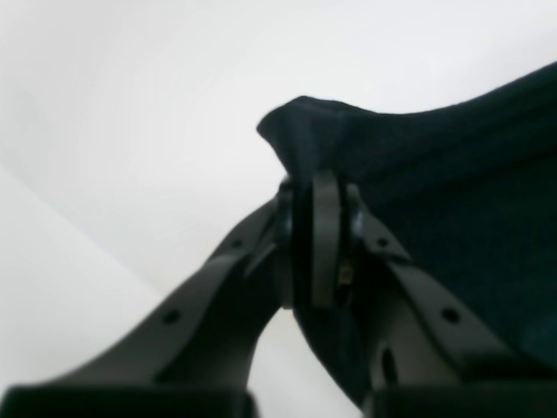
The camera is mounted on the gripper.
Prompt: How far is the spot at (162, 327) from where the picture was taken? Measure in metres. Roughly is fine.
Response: about 0.06 m

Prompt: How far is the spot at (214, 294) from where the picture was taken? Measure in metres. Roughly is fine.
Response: about 0.07 m

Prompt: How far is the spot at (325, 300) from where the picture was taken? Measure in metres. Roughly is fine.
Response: about 0.10 m

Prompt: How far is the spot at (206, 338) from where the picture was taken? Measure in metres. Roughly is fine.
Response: about 0.07 m

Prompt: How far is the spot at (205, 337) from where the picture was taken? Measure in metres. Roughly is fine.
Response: about 0.06 m

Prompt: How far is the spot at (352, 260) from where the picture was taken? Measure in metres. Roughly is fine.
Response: about 0.09 m

